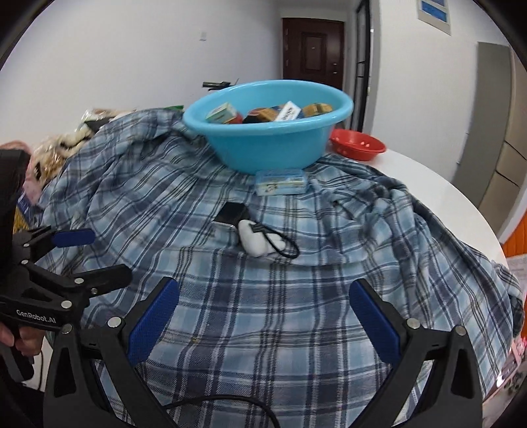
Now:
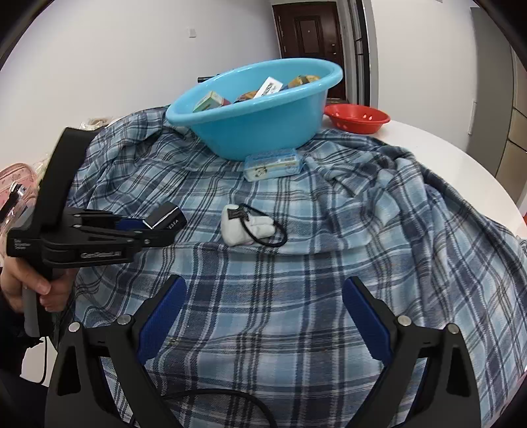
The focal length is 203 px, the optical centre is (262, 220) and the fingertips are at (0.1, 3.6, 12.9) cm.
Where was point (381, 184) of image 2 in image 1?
[378, 211]
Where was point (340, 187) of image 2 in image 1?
[341, 210]
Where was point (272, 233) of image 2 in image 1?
[284, 246]
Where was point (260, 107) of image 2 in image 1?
[279, 131]
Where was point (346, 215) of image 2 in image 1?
[348, 235]
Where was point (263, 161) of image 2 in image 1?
[274, 178]
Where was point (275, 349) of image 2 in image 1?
[291, 344]
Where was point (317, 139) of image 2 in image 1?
[321, 163]
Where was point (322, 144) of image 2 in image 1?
[326, 168]
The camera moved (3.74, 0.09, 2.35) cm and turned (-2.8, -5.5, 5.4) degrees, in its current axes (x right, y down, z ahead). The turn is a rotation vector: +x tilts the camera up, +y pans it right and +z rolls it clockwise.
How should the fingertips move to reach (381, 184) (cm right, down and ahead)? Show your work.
Same point in image 1: (378, 211)
Lens distortion: large, but it mostly cancels out here
With the camera's turn undone = (378, 211) rotated by (2.8, 5.5, -5.4) degrees = (404, 188)
Parallax in x = 404 - 381 = 23 px
Pixels from centre = 404 - 262 = 142 px
Depth = (focal length * move right - pixels from centre * move ahead) / parallax = (203 * 3.74 - 142 * 2.35) / 23 = (759.22 - 333.7) / 23 = 425.52 / 23 = 18.5 cm
Right of the camera ~ 12.6 cm
Down from the camera ~ -3.8 cm
From the fingertips = (right, down, depth) - fingertips = (12.6, -3.8, 18.5) - (0.1, 3.6, 12.9) = (12.5, -7.4, 5.6) cm
Between the fingers? no
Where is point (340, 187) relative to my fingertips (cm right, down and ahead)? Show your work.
Same point in image 1: (341, 210)
Lens distortion: small
With the camera's turn undone = (341, 210) rotated by (2.8, 5.5, -5.4) degrees = (363, 191)
Parallax in x = 363 - 340 = 23 px
Pixels from centre = 363 - 262 = 101 px
Depth = (focal length * move right - pixels from centre * move ahead) / parallax = (203 * 3.74 - 101 * 2.35) / 23 = (759.22 - 237.35) / 23 = 521.87 / 23 = 22.7 cm
Right of the camera ~ 9.3 cm
Down from the camera ~ -3.9 cm
From the fingertips = (right, down, depth) - fingertips = (9.3, -3.9, 22.7) - (0.1, 3.6, 12.9) = (9.2, -7.5, 9.8) cm
Between the fingers? no
